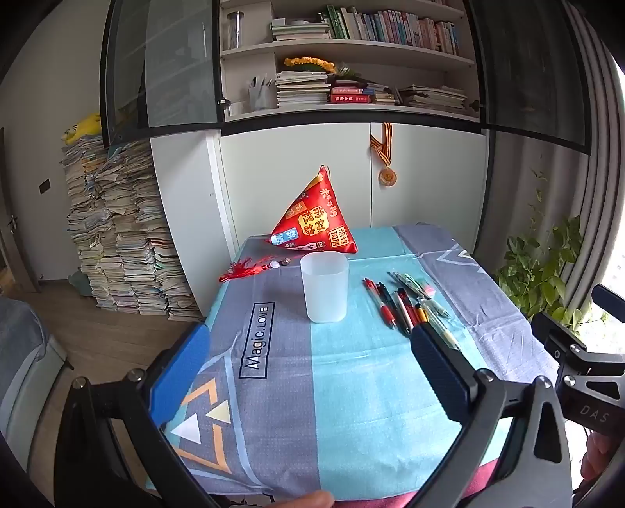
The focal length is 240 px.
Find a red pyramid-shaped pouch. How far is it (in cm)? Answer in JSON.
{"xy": [313, 223], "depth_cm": 51.2}
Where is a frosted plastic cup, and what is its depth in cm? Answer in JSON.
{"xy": [320, 304], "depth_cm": 35.6}
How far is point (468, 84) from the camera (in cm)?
66.7
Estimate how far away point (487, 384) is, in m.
0.056
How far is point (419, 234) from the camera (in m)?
0.626
